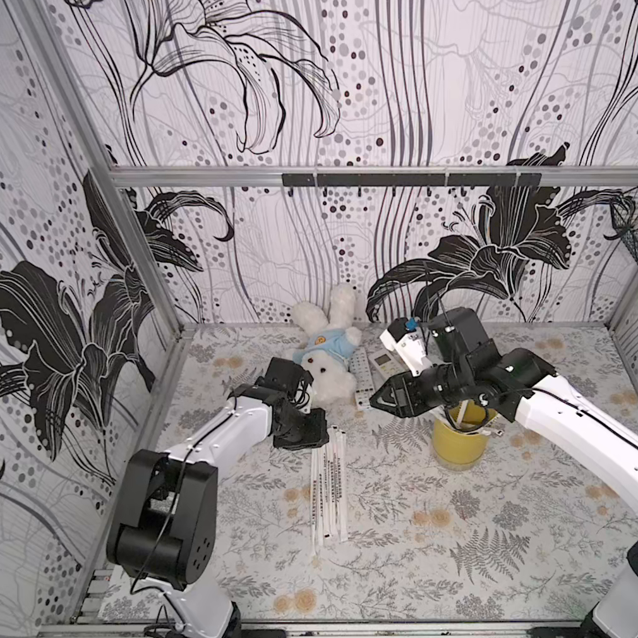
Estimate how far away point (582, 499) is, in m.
0.93
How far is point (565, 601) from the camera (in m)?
0.81
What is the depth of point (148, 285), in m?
1.14
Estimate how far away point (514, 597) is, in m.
0.81
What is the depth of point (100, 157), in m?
0.89
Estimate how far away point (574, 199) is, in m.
1.01
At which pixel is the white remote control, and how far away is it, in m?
(359, 364), 1.131 m
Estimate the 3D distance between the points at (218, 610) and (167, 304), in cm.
81.3
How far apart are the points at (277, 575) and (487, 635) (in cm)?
38.0
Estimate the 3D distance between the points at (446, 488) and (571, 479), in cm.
26.3
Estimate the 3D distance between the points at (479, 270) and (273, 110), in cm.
58.7
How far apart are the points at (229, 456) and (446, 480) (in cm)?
52.0
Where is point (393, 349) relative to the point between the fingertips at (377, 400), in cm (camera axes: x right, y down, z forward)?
2.3, -8.3, -6.0
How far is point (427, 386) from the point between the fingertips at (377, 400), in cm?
12.4
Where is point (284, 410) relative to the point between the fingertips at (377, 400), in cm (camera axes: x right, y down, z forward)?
-14.5, 1.3, -5.0
